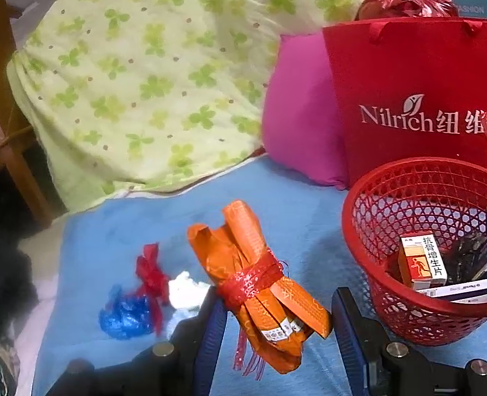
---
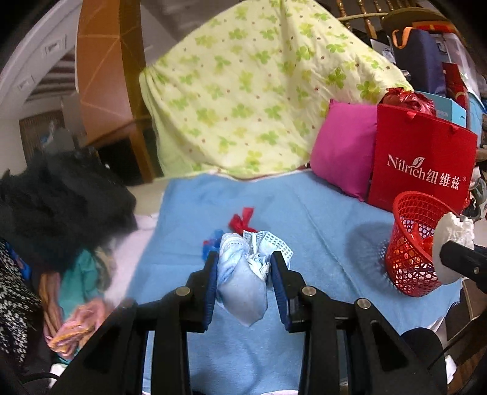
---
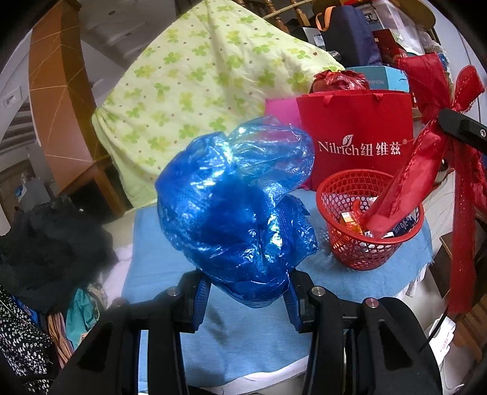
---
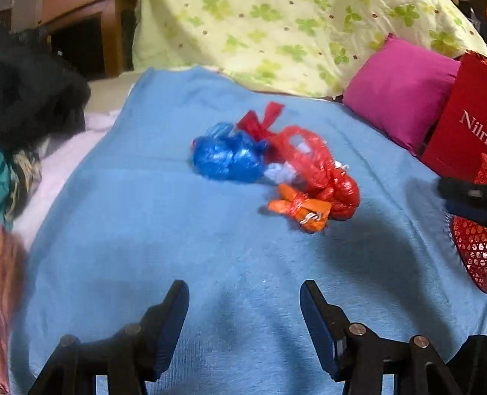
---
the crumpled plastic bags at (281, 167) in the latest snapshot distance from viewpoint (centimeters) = 30
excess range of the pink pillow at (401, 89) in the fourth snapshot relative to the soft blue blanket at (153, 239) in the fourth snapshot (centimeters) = 23
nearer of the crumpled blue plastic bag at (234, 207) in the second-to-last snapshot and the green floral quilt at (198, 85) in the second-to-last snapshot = crumpled blue plastic bag
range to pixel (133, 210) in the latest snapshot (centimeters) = 26
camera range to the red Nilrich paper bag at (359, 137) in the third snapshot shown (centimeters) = 39
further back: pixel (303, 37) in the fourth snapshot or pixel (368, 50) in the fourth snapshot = pixel (303, 37) in the fourth snapshot
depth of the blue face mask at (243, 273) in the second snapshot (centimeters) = 10
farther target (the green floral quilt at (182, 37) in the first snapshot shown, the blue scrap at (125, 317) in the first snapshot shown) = green floral quilt
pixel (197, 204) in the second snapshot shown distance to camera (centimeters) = 71
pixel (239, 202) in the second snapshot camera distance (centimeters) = 70
